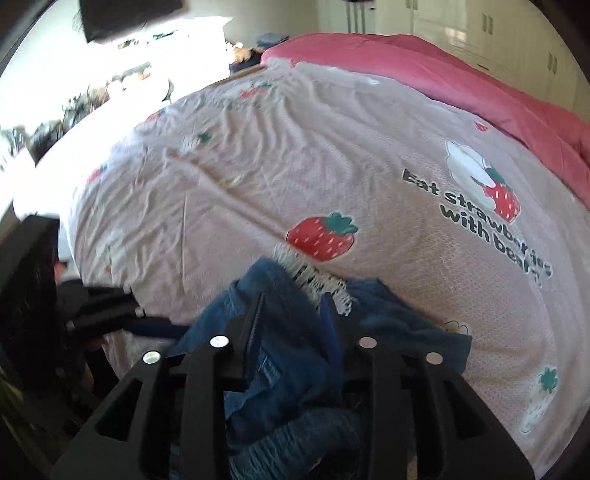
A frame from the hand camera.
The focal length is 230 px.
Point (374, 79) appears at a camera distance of 454 millimetres.
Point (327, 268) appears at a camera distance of 196 millimetres.
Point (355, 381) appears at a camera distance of 61 millimetres.
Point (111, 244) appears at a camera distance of 237 millimetres.
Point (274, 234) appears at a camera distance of 222 millimetres.
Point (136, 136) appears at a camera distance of 415 millimetres.
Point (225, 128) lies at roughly 367 millimetres from the camera.
